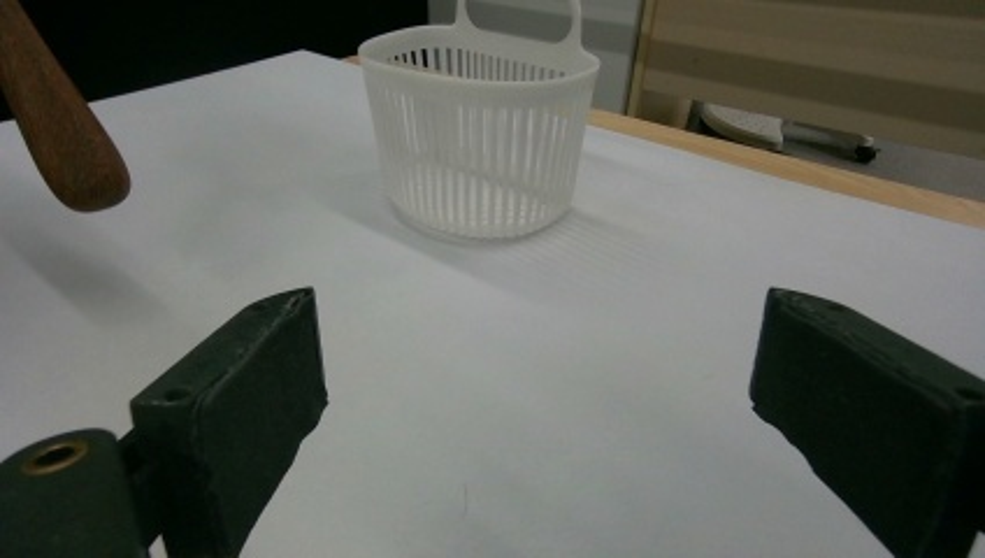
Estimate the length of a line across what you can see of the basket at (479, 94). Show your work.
Physical size ≈ 12.1 cm
Edge pixels: (372, 118), (586, 118)
Apparent size = 586 − 372 = 214 px
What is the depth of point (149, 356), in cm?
22.8
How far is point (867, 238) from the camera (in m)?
0.31
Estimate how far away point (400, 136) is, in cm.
28.0
